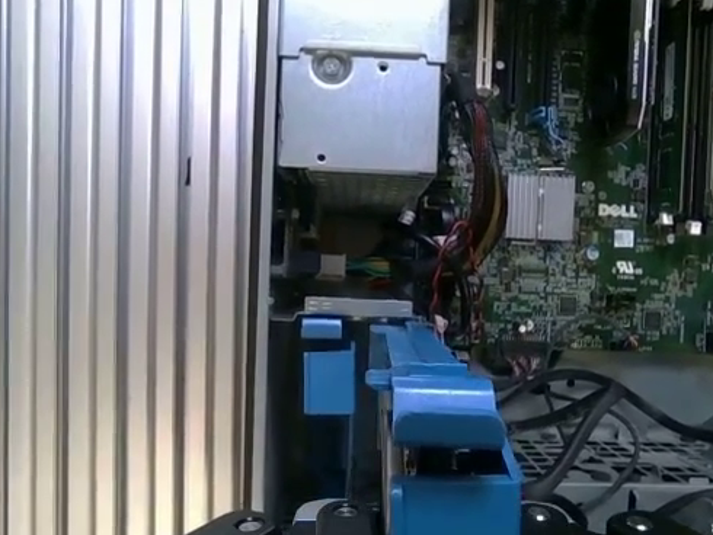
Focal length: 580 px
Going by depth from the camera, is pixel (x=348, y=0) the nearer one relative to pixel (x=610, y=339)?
yes
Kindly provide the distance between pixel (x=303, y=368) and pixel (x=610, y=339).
around 9.1 in
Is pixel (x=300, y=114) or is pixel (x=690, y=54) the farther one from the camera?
pixel (x=690, y=54)
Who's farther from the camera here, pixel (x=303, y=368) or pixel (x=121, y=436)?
pixel (x=121, y=436)
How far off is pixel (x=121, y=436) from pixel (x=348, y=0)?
around 12.0 in
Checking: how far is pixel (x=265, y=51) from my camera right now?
around 8.7 in
